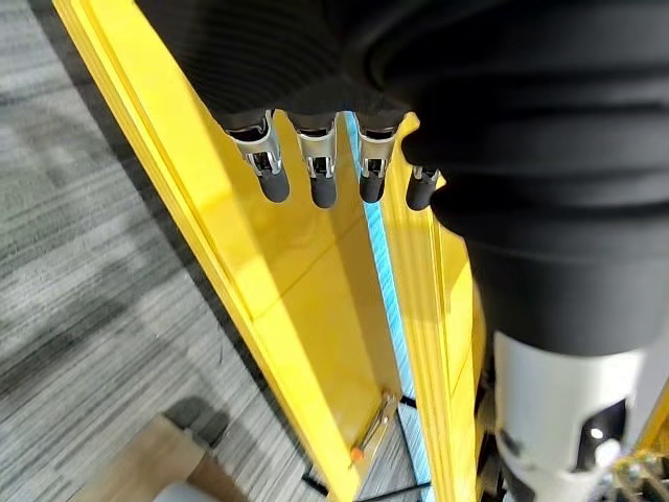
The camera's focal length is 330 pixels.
Question: How much distance separates the camera from pixel (128, 255) in meters? No need to be exact. Digits only.
Answer: 0.56

Question: In this picture, how far from the camera is pixel (111, 305) in meters? No need to be exact. Digits only.
Answer: 0.55

Question: Which is nearer in depth, pixel (434, 358) or pixel (239, 414)?
Answer: pixel (434, 358)

Question: Looking at this photo, what's the depth of pixel (225, 439) in meters? No need to be exact. Digits only.
Answer: 0.75

Question: what is distance of pixel (537, 110) to the camera
In meters, please. No need to be exact. Digits only.
Answer: 0.05

Question: Camera distance of pixel (122, 103) in meters? No need to be exact. Digits only.
Answer: 0.37

